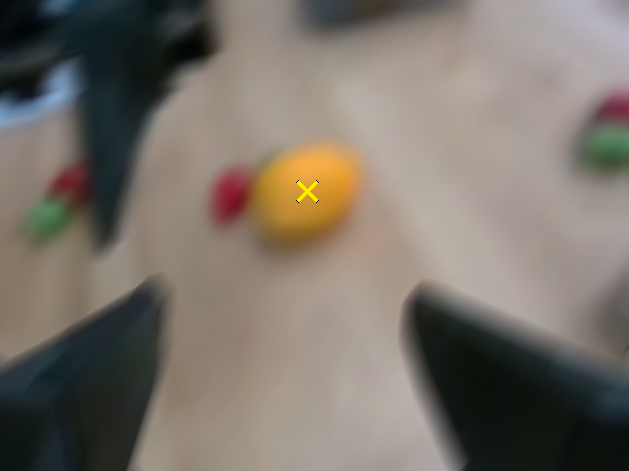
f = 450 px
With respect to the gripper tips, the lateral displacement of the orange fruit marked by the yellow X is 1.0 inches right.
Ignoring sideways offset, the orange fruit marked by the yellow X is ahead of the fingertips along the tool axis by 7.2 inches.
